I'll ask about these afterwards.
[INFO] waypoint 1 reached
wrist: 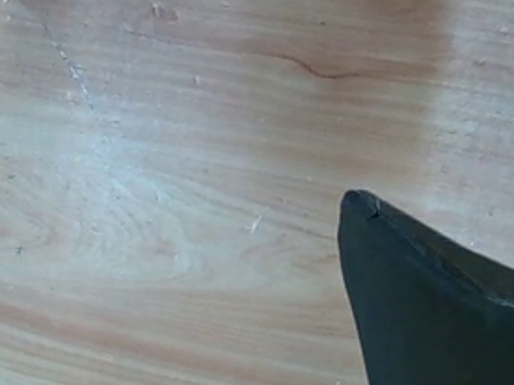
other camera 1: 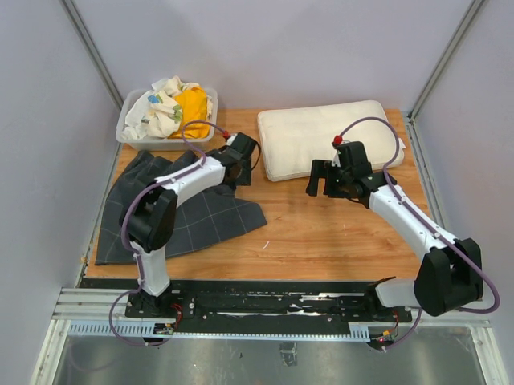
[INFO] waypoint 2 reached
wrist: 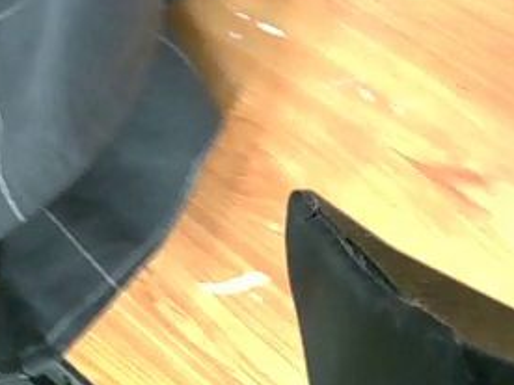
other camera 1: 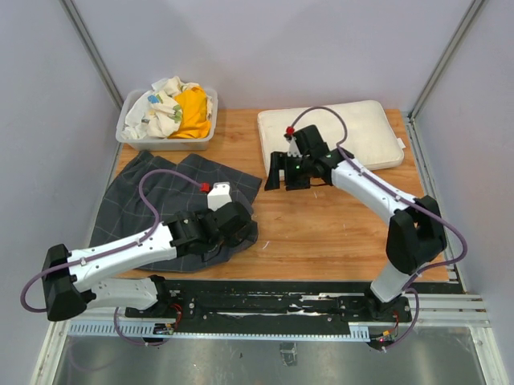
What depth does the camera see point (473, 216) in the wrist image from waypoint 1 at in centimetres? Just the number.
26.2
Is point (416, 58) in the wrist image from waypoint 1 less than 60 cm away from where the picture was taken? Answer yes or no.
Yes
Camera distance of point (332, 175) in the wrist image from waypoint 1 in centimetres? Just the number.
26.5
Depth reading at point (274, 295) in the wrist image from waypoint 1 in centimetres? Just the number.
28.2
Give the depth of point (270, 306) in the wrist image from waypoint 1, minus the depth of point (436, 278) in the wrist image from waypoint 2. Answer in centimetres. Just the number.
17.9
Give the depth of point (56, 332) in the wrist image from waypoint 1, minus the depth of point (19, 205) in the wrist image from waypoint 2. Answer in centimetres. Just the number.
6.2
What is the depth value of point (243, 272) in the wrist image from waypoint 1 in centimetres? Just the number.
28.1
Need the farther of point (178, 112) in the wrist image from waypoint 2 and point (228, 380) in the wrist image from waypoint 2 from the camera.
point (228, 380) in the wrist image from waypoint 2
